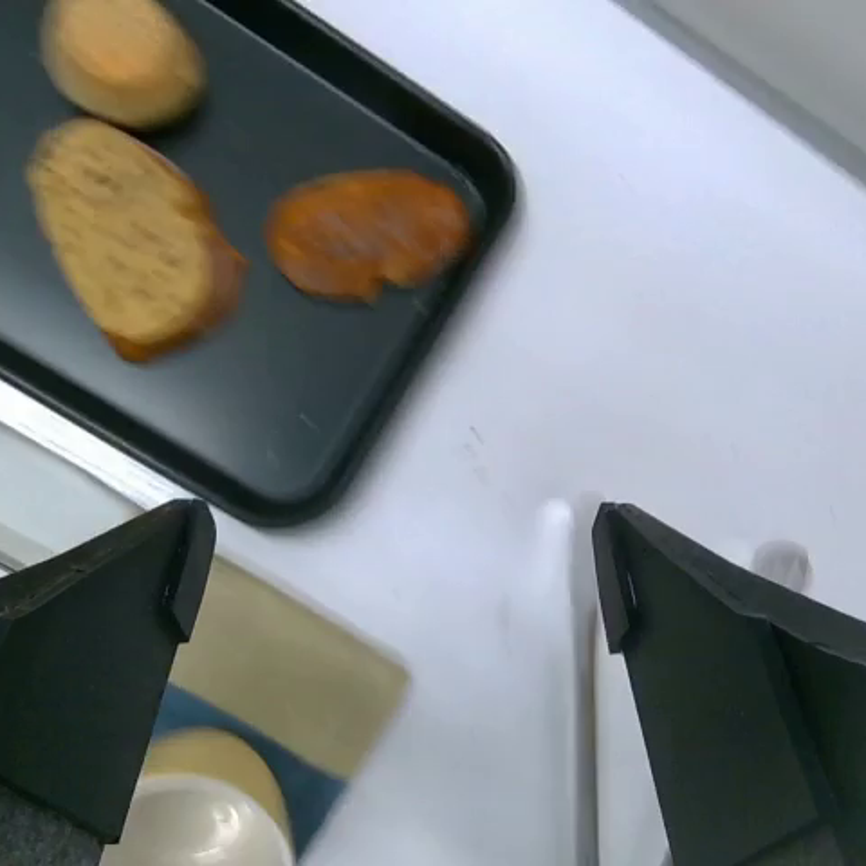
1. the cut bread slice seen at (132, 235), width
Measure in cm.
7.4
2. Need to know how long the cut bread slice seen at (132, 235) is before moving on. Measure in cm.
11.8
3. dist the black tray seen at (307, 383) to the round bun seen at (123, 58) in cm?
17.4
